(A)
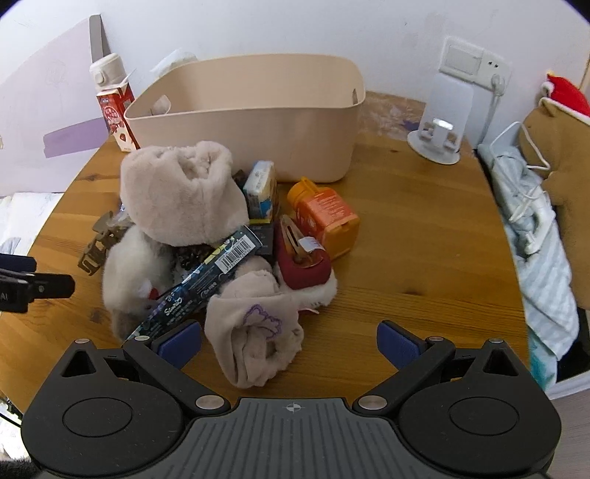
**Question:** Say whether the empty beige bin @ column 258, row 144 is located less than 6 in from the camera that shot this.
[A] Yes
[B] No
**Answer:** B

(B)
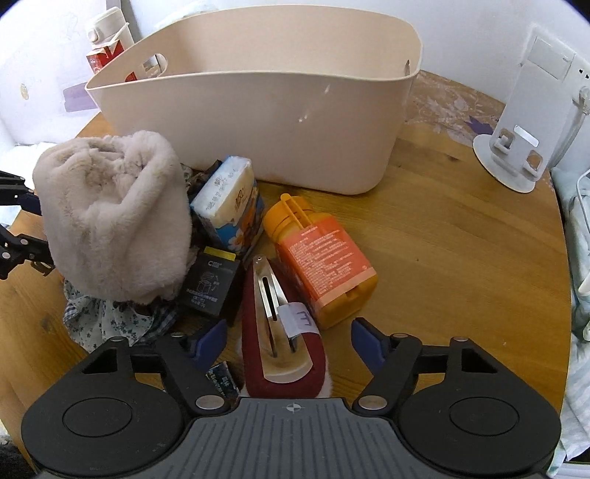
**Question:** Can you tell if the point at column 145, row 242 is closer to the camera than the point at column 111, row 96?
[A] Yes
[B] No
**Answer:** A

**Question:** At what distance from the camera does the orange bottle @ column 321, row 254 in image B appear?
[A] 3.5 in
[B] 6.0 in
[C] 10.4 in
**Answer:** B

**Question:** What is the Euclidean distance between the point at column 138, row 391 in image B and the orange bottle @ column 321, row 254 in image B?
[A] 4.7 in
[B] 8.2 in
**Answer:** A

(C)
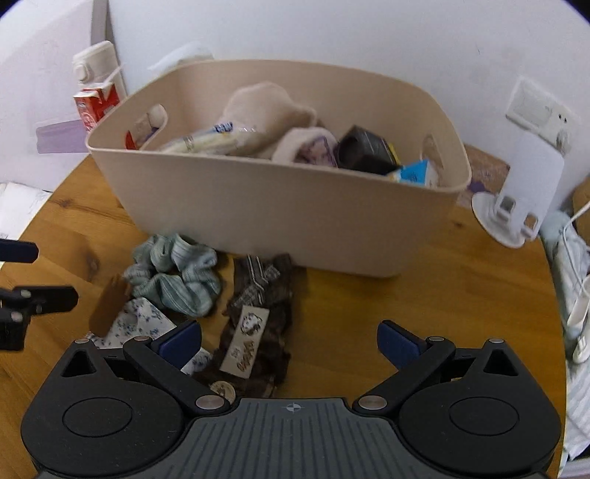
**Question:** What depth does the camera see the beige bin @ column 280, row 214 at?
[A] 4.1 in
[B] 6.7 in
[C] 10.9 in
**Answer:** B

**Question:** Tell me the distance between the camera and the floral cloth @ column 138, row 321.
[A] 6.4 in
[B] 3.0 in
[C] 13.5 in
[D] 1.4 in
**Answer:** A

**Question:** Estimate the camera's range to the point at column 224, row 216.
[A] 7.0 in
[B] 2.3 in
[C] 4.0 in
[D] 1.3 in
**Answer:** A

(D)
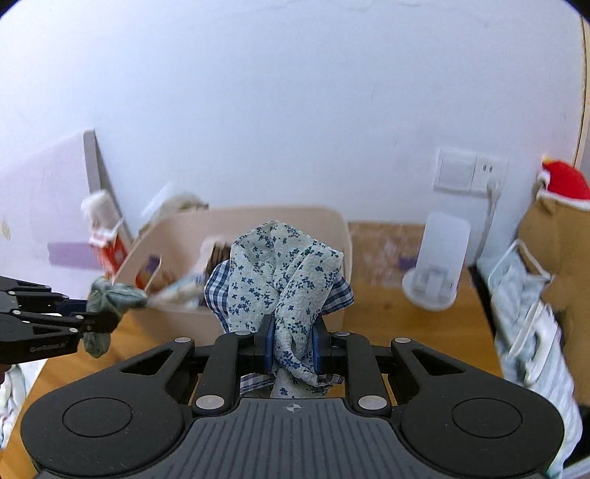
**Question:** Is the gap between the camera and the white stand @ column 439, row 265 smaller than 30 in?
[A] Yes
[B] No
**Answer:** A

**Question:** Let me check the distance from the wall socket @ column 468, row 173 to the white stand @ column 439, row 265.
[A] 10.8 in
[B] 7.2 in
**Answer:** A

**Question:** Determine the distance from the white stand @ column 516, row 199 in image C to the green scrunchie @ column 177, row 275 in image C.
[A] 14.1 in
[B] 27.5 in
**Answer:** A

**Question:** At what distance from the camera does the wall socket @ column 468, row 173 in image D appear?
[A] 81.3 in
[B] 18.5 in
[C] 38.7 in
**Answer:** B

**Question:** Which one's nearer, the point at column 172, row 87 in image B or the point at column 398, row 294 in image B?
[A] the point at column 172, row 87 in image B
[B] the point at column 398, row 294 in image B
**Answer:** A

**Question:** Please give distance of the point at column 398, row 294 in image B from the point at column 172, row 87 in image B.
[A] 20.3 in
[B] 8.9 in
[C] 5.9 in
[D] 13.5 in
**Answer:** B

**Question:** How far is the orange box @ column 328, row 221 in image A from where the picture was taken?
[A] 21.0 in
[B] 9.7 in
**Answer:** B

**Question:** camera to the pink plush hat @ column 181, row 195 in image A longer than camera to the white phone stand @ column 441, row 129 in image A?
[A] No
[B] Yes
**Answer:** A

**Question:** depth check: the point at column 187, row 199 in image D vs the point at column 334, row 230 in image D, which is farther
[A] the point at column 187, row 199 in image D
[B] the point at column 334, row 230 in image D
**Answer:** A

